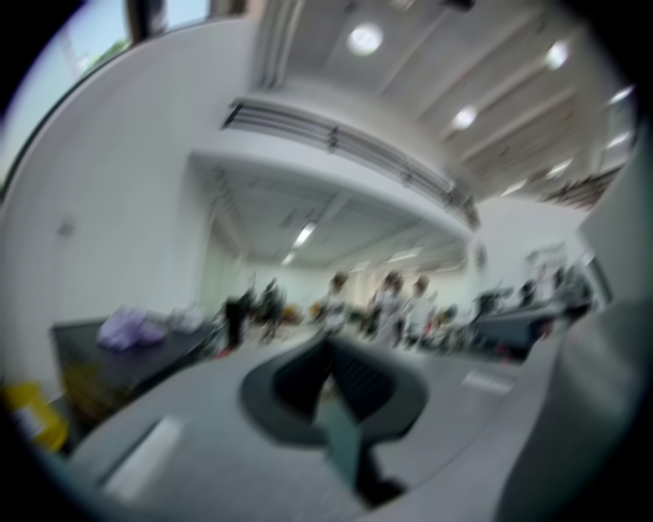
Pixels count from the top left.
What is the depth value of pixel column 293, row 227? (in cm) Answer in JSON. {"result_cm": 364}
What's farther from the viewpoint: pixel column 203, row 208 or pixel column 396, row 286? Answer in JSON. {"result": "pixel column 396, row 286"}
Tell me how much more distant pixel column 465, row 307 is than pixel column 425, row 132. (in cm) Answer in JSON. {"result_cm": 168}
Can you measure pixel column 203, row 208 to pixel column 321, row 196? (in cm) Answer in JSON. {"result_cm": 182}
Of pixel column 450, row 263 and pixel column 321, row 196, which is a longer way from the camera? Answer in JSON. {"result": "pixel column 450, row 263"}
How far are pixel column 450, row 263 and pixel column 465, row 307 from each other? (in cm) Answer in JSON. {"result_cm": 191}
